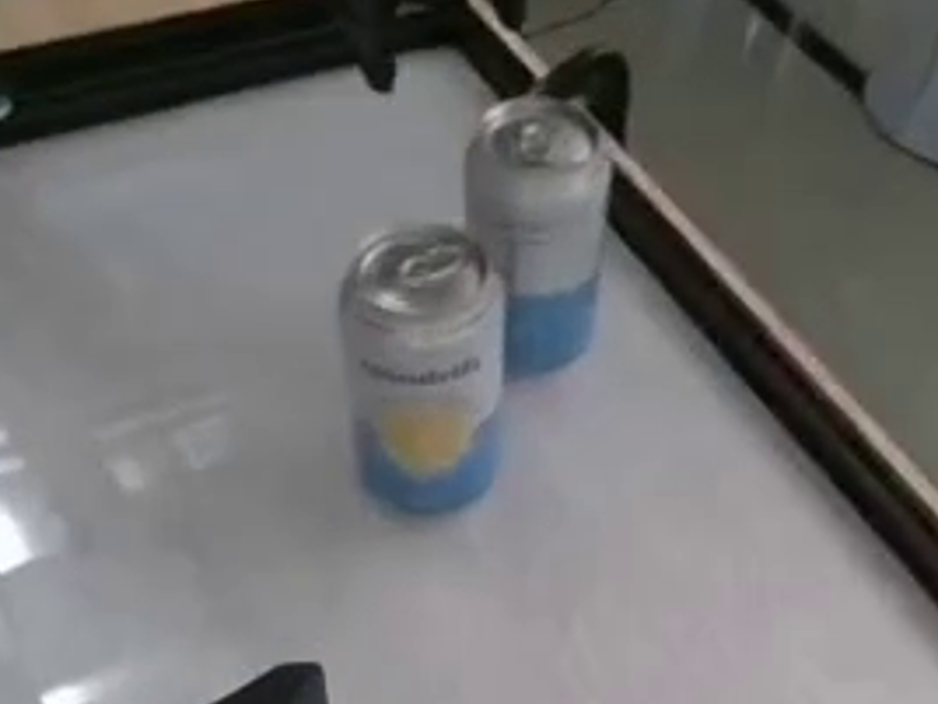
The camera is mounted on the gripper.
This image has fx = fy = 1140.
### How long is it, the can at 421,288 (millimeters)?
123 mm.

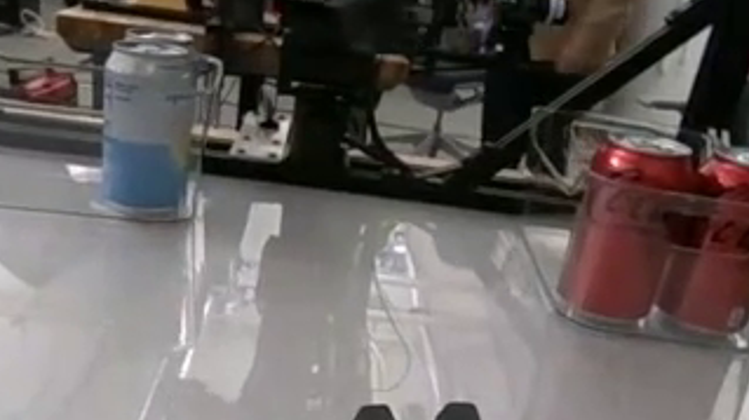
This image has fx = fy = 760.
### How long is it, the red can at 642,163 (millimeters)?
124 mm.

